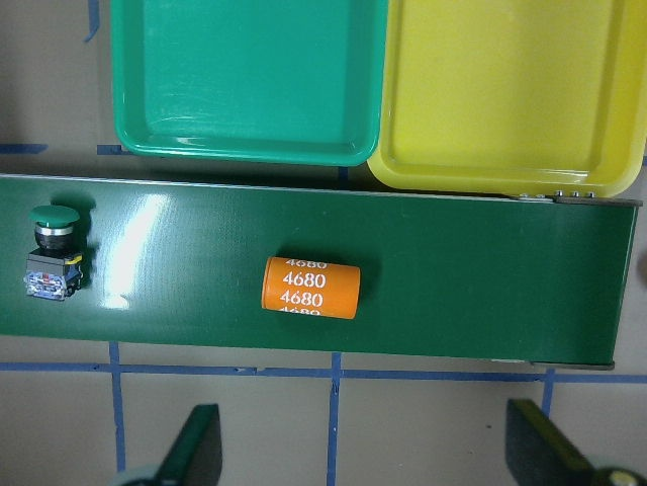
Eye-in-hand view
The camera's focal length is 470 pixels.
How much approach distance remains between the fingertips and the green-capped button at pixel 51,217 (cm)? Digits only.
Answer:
25.3
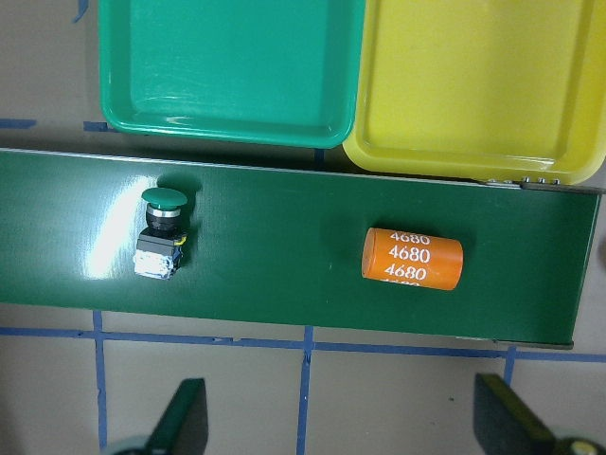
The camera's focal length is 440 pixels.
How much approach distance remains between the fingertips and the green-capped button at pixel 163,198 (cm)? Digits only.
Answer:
24.2
